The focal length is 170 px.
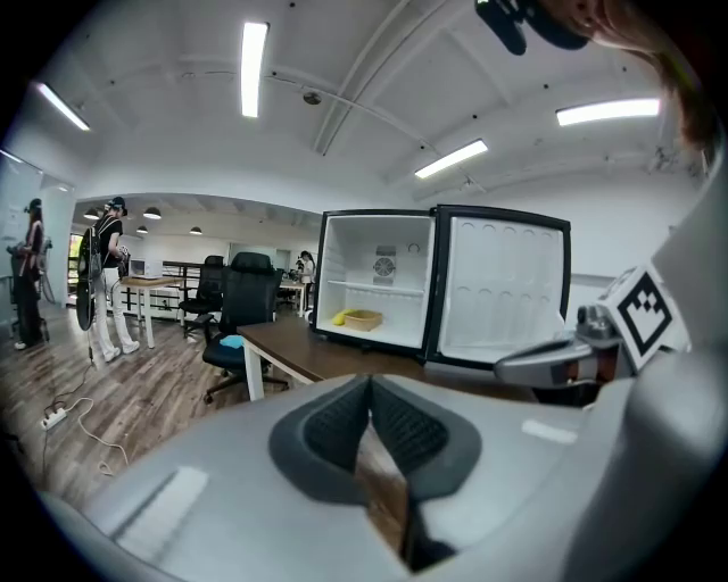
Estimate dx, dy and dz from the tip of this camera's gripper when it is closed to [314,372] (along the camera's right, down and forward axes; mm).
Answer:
(-142, 160, 301)

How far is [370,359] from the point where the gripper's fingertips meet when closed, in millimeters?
436

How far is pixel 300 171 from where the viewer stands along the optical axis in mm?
2758

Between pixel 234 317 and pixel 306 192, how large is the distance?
2.680 m

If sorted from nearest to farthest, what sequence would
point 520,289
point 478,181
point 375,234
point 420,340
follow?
point 520,289
point 420,340
point 375,234
point 478,181

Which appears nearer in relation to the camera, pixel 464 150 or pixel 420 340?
pixel 420 340

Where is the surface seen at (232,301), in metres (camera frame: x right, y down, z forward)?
(-1.108, 0.094, 1.215)

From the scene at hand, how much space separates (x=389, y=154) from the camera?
9.219 feet

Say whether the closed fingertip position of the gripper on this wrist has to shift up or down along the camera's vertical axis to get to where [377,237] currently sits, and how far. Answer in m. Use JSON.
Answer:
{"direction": "up", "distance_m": 0.288}

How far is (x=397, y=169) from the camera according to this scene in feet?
10.629

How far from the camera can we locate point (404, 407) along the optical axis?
0.070 meters

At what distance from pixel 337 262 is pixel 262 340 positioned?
42.1cm

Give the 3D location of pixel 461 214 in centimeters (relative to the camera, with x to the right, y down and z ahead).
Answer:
(27.0, -21.7, 42.7)

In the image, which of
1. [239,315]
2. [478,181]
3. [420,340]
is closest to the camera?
[420,340]

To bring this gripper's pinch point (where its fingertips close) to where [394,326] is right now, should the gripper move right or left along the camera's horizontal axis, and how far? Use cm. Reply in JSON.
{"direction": "right", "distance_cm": 11.4}

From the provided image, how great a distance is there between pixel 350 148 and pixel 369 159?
0.458m

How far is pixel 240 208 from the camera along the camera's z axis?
336.3cm

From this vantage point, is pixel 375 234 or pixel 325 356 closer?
pixel 325 356

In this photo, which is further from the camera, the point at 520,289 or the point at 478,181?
the point at 478,181

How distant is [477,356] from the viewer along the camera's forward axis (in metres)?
0.394

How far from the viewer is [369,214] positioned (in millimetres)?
564

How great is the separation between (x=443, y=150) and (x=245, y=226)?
4.807 m

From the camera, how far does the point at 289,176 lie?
2669 mm

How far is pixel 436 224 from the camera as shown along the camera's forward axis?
0.465m

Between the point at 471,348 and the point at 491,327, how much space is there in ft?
0.265

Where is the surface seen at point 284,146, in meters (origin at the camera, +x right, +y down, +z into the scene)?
(-1.506, -2.693, 2.452)

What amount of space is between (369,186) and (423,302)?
3903 mm
